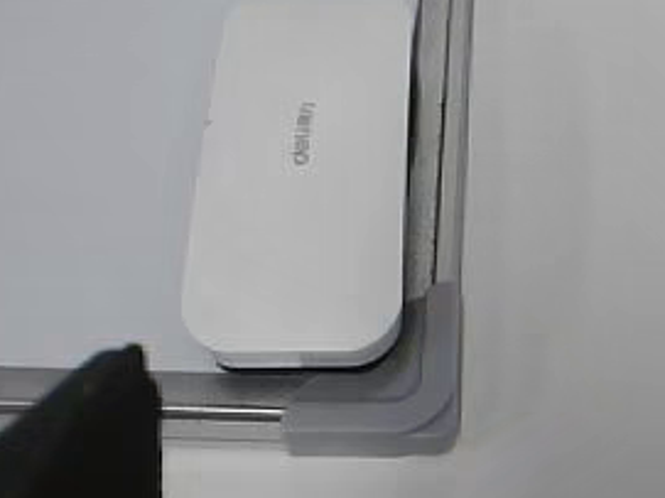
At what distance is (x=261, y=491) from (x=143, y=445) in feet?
0.76

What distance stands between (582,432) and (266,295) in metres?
0.10

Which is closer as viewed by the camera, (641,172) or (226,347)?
(226,347)

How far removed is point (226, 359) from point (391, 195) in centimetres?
6.5

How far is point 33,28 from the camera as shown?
0.44 metres

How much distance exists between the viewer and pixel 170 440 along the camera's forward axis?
35.5 centimetres

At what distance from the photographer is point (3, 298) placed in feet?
1.25

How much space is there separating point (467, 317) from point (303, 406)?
0.190 feet

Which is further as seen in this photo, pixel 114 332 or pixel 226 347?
pixel 114 332

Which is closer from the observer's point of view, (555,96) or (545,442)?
(545,442)

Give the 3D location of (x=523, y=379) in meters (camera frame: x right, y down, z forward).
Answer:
(0.056, 0.038, 0.351)

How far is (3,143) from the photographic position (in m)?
0.41

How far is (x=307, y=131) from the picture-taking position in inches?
14.35

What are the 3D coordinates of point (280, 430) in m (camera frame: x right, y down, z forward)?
(-0.014, 0.050, 0.339)

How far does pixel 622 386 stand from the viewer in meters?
0.34

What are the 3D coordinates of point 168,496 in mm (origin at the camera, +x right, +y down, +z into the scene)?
(-44, 68, 346)

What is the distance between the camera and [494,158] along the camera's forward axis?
391 mm

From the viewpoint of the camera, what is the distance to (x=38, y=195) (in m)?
0.40

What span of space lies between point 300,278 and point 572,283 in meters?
0.09

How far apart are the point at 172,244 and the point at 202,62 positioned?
73mm

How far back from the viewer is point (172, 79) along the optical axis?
41.8 centimetres
